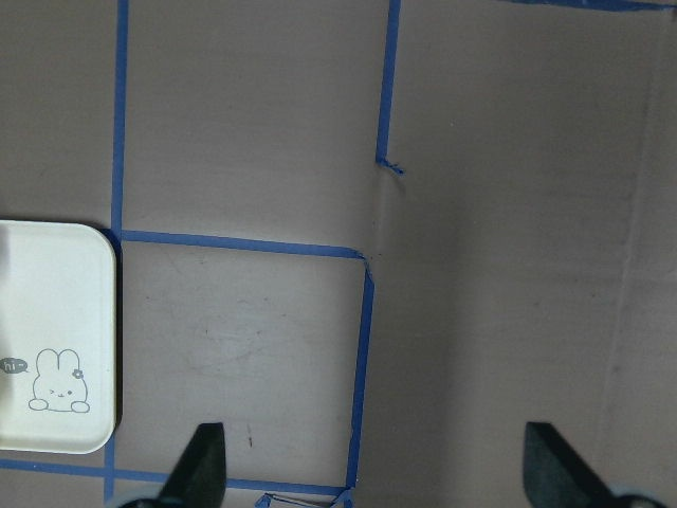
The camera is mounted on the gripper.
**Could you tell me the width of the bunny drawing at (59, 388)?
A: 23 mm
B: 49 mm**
B: 49 mm

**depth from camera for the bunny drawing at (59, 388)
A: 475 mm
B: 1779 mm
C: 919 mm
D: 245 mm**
A: 475 mm

